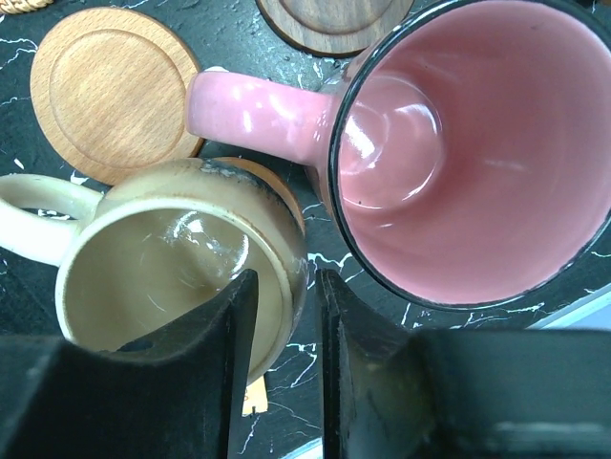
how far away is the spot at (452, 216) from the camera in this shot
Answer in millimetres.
Approximately 163 millimetres.

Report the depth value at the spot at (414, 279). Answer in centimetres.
11.5 centimetres, roughly.

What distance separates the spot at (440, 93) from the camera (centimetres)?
Approximately 18.6 centimetres.

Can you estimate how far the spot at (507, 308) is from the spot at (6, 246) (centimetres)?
Around 28.2 centimetres, point to point.

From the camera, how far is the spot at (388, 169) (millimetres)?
The camera is 218 millimetres from the spot at (388, 169).

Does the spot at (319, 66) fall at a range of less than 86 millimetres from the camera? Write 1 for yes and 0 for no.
0

